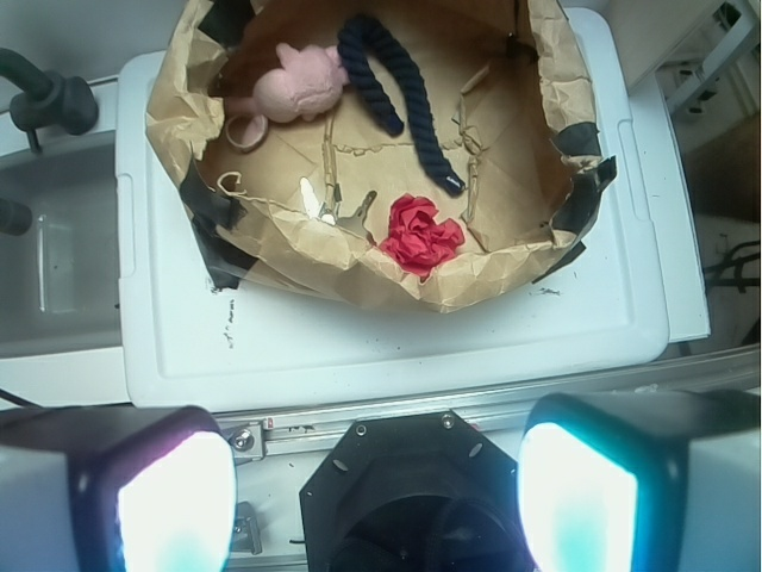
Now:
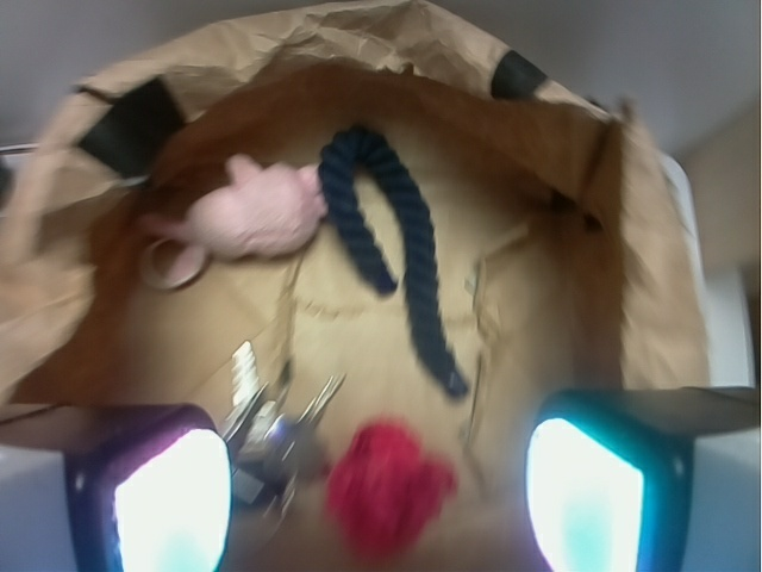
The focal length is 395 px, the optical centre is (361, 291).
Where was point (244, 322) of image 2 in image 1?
[301, 165]
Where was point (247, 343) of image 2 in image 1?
[304, 179]
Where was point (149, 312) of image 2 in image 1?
[233, 167]
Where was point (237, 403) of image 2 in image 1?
[307, 215]
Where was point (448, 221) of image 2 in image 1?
[433, 77]
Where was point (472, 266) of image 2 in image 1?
[455, 106]
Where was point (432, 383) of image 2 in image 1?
[437, 186]
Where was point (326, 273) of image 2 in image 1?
[352, 125]
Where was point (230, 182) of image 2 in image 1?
[278, 66]
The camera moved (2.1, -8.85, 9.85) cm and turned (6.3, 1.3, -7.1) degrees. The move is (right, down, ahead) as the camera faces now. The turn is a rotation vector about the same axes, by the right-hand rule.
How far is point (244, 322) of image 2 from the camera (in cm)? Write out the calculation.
In image 1: (301, 165)
Lens distortion: small
With the camera's turn undone = (301, 165) rotated by (-6.3, -1.3, 7.1) degrees = (307, 204)
Parallax in y = 204 − 322 = -118 px
Pixels from centre = 204 − 291 = -87 px
Depth = (focal length × move down − pixels from centre × move ahead) / parallax = (395 × (-8.85) − (-87) × 9.85) / (-118) = (-3495.75 − (-856.95)) / (-118) = -2638.8 / (-118) = 22.4 cm
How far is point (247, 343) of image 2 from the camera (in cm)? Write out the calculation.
In image 1: (304, 179)
Lens distortion: small
With the camera's turn undone = (304, 179) rotated by (-6.3, -1.3, 7.1) degrees = (308, 218)
Parallax in y = 218 − 343 = -125 px
Pixels from centre = 218 − 291 = -73 px
Depth = (focal length × move down − pixels from centre × move ahead) / parallax = (395 × (-8.85) − (-73) × 9.85) / (-125) = (-3495.75 − (-719.05)) / (-125) = -2776.7 / (-125) = 22.2 cm
